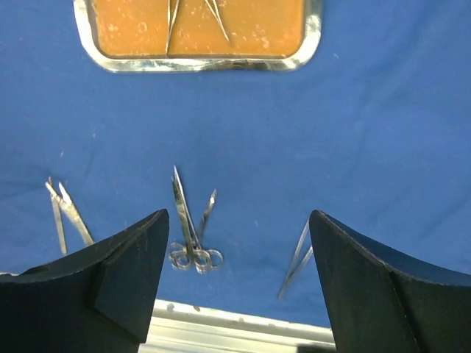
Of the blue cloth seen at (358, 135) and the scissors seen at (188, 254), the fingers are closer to the blue cloth.
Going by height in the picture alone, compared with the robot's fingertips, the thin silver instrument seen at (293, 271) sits lower.
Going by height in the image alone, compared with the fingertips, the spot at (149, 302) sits lower.
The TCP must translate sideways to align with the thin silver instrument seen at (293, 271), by 0.073 meters to the right.
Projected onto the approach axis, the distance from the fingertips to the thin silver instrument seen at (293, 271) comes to 0.077 meters.
